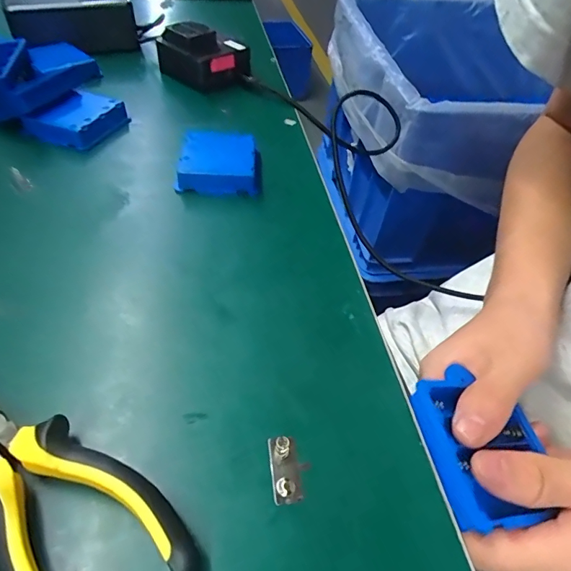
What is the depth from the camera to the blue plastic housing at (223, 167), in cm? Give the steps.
Edges: (176, 165), (261, 165)
Actual span parallel to the image plane ≈ 6.8 cm
Apparent span = 261 - 176 = 85 px
Focal length ≈ 420 px
Depth = focal length × actual span / apparent span = 420 × 6.8 / 85 = 33.6 cm
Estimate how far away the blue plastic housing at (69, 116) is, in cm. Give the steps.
Edges: (41, 141), (121, 100)
Actual span parallel to the image plane ≈ 7.9 cm
Apparent span = √((121 - 41)² + (141 - 100)²) = 90 px
Depth = focal length × actual span / apparent span = 420 × 7.9 / 90 = 36.9 cm
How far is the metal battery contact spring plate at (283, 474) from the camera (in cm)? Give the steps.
Edges: (282, 435), (290, 504)
Actual span parallel to the image plane ≈ 3.1 cm
Apparent span = √((290 - 282)² + (504 - 435)²) = 69 px
Depth = focal length × actual span / apparent span = 420 × 3.1 / 69 = 18.9 cm
